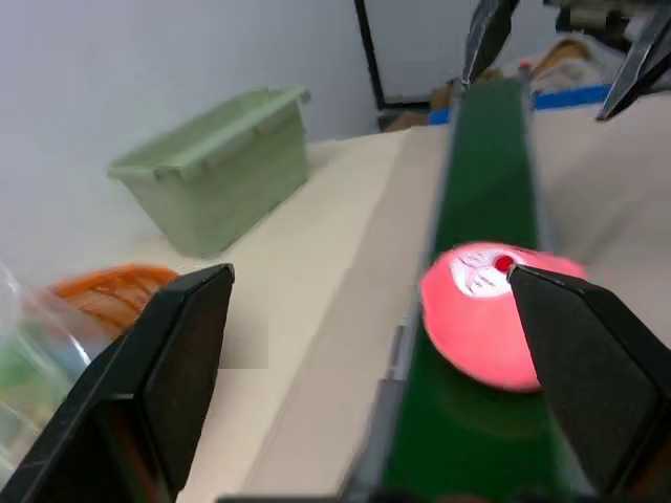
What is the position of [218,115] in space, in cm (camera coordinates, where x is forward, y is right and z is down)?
(63.6, -18.0, -21.2)

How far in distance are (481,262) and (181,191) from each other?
1.230 ft

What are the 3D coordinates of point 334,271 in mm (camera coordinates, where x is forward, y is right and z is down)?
(461, 0, 21)

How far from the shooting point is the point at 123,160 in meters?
0.575

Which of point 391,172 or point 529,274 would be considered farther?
point 391,172

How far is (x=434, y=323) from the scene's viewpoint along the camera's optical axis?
24.9cm

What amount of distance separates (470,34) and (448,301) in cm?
14.9

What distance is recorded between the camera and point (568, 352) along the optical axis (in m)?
0.078

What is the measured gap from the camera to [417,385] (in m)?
0.254

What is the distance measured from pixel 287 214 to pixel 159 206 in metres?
0.176

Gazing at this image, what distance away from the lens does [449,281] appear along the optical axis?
0.253m

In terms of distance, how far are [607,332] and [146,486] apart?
7.8cm

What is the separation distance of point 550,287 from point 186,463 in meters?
0.078

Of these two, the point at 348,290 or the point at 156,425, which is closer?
the point at 156,425

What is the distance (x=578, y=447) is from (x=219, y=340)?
0.073 metres

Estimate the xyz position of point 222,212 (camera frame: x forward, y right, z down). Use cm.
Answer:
(52.8, -14.3, -5.2)

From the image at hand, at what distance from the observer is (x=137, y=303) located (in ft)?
1.446

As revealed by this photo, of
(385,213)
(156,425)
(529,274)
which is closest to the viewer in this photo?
(156,425)

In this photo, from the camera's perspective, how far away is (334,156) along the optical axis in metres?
0.745

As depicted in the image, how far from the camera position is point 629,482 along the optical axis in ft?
0.208

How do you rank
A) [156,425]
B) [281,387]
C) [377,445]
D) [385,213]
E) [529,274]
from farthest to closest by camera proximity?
[385,213] > [281,387] > [377,445] > [529,274] > [156,425]

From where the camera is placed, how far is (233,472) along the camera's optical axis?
295 mm
